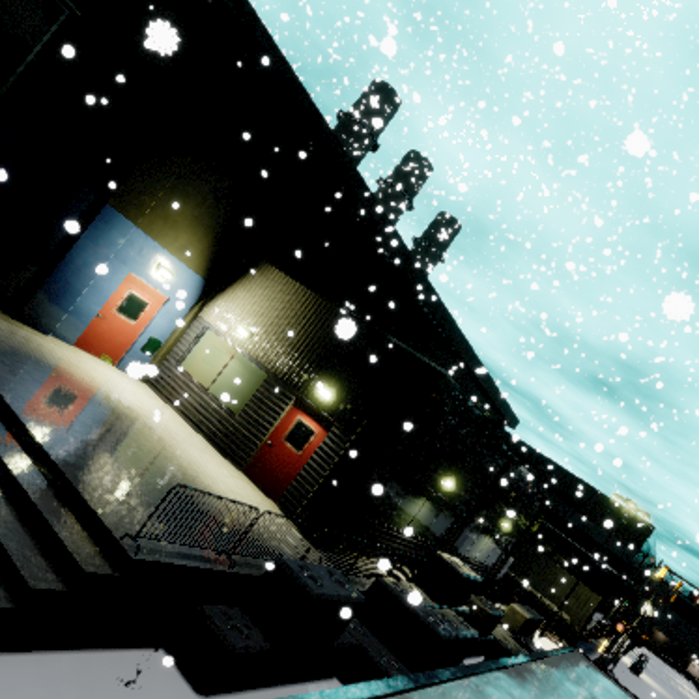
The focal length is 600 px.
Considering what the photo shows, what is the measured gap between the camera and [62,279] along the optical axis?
15.5 meters

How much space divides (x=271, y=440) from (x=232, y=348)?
334 centimetres

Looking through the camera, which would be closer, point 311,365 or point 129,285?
point 311,365

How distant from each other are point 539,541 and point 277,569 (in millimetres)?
42272

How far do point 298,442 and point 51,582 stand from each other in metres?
8.66

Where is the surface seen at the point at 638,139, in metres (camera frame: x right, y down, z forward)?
(1.60, -1.14, 3.28)

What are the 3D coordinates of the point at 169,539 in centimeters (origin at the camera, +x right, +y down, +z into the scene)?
(-256, 277, 868)

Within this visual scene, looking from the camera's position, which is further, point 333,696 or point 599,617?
point 599,617

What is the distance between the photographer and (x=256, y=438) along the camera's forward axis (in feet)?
51.9

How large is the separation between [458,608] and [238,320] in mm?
10181

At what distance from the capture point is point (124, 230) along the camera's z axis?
16.0 meters

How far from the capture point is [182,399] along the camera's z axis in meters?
17.6

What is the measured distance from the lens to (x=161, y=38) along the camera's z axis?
3.69 metres

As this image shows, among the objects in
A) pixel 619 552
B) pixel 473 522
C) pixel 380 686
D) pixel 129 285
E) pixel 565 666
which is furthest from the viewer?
pixel 619 552

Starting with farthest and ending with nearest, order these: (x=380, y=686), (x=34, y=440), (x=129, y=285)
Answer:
(x=129, y=285), (x=34, y=440), (x=380, y=686)

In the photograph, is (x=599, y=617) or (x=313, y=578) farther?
(x=599, y=617)

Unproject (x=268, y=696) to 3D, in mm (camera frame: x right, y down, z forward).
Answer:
(-1274, 5516, 9148)

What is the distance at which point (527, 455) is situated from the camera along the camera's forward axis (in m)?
49.5

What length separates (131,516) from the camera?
28.2ft

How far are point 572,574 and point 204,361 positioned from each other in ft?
125

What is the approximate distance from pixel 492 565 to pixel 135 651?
69.1 feet

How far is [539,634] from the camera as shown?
33.4 meters

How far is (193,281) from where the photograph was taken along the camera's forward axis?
60.0 feet
